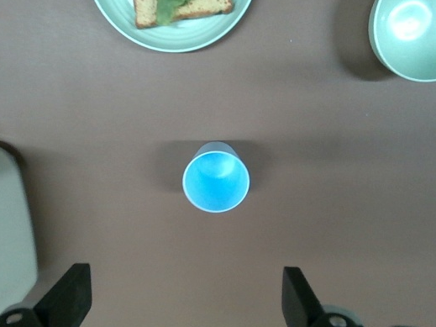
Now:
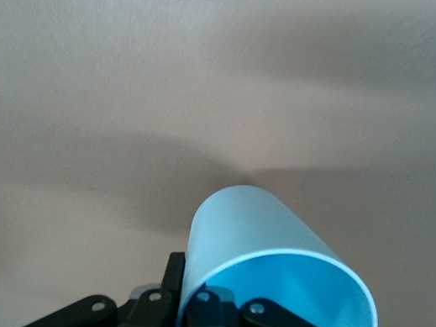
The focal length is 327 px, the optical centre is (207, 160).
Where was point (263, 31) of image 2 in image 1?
[220, 64]
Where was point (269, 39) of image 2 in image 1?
[223, 67]
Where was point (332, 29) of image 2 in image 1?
[248, 60]
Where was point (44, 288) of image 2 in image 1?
[116, 229]
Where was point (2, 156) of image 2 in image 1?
[92, 147]
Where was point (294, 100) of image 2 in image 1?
[239, 92]
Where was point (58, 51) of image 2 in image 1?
[125, 86]
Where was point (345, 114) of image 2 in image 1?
[262, 95]
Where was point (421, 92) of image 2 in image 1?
[290, 80]
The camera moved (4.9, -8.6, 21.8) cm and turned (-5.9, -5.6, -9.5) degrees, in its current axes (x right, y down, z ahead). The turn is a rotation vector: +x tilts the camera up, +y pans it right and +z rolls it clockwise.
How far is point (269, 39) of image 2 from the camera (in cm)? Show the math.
In image 1: (223, 67)
Lens distortion: small
With the camera's turn undone = (223, 67) rotated by (5.9, 5.6, 9.5) degrees = (275, 35)
Shift in x = 275 − 269 = 6 px, too small to triangulate
Estimated depth ≈ 18.1 cm
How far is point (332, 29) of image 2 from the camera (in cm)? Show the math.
In image 1: (248, 60)
Lens distortion: small
With the camera's turn undone = (248, 60) rotated by (5.9, 5.6, 9.5) degrees = (303, 31)
Shift in x = 303 − 332 = -29 px
Pixels from centre = 303 − 207 = 96 px
Depth = (focal length × move right − pixels from centre × move ahead) ÷ shift = (327 × 4.9 − 96 × 21.8) ÷ (-29) = (1602.3 − 2092.8) ÷ (-29) = -490.5 ÷ (-29) = 16.9 cm
